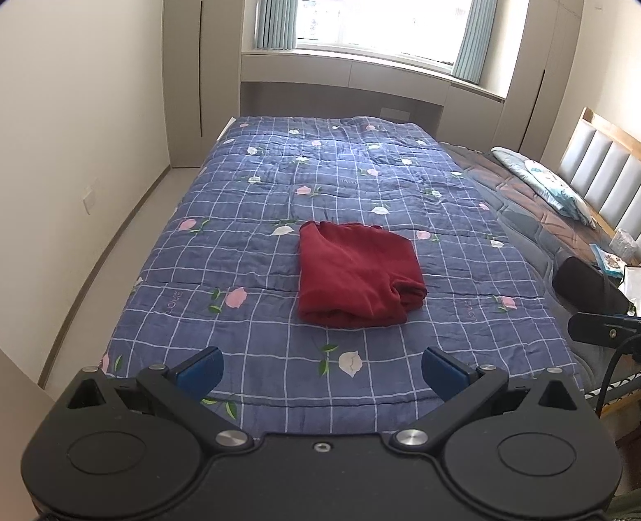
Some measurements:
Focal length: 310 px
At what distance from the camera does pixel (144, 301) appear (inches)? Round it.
Somewhere near 21in.

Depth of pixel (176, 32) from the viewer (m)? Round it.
About 1.40m from the camera.

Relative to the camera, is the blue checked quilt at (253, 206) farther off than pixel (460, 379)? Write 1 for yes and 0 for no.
1

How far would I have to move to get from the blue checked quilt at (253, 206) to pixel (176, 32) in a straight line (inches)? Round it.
They're about 64in apart.

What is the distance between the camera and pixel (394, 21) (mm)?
Roughly 1906mm from the viewpoint.

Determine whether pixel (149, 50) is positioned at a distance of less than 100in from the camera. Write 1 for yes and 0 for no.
1

